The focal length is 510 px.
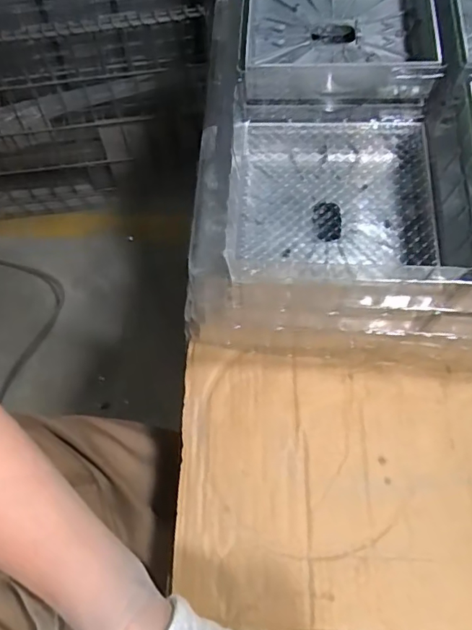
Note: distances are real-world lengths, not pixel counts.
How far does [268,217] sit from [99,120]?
0.788m

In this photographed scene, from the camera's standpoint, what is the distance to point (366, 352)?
43.1 cm

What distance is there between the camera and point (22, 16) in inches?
39.73

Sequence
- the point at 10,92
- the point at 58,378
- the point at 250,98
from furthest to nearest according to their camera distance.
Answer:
the point at 58,378 → the point at 10,92 → the point at 250,98

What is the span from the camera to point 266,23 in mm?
414

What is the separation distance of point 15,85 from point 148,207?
0.414 meters

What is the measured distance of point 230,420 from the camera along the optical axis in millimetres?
410

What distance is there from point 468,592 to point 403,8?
444mm

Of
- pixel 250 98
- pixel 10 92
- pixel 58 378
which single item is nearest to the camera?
pixel 250 98

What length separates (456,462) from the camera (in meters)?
0.402

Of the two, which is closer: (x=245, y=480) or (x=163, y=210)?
(x=245, y=480)

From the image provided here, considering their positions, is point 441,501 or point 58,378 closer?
point 441,501

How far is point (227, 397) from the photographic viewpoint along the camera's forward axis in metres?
0.416

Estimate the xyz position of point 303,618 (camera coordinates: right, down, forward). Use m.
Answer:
(0.045, 0.205, 0.365)

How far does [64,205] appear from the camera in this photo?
4.153 feet

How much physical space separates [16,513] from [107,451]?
0.193m

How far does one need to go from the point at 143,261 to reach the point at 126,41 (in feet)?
1.605

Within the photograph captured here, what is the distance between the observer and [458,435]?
409 mm

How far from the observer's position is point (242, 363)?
1.407ft

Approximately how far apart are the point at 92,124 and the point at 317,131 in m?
0.788

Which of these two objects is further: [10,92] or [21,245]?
[21,245]

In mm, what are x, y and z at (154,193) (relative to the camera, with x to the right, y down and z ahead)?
(-201, -297, 1221)

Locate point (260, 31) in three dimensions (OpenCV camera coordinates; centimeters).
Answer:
(2.0, -23.4, 40.9)
